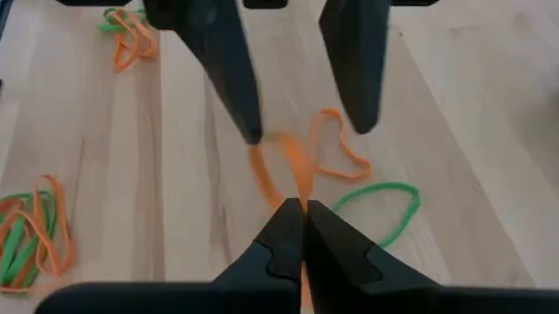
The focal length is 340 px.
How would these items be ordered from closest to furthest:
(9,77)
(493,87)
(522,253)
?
(522,253) → (493,87) → (9,77)

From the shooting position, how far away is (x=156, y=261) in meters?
0.236

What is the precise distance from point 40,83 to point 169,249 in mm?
231

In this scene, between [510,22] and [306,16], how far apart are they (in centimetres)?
19.5

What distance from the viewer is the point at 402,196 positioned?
24.5 centimetres

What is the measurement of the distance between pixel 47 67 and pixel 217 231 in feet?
0.864

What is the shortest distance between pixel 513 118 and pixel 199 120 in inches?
10.16

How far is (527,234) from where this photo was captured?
0.225 m

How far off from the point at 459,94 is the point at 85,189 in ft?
1.048

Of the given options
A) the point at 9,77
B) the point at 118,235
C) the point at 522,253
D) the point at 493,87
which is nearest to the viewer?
the point at 522,253

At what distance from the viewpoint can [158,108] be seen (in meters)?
0.303

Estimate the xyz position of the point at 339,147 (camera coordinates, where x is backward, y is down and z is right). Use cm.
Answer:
(-26.8, -0.7, 4.8)

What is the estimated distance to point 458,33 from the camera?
0.315 m

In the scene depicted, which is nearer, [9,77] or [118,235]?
[118,235]

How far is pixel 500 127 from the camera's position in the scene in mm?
265

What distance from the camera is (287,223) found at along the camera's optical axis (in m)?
0.085

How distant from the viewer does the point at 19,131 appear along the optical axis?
303 millimetres

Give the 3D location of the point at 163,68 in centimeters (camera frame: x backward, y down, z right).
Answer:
(-32.6, -8.6, -11.4)

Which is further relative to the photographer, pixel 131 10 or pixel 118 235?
pixel 131 10

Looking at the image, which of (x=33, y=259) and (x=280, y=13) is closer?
(x=33, y=259)

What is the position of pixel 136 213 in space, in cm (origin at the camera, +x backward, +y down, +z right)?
(-25.5, 4.3, -10.9)

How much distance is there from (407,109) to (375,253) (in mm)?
235

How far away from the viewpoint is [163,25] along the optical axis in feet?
0.443
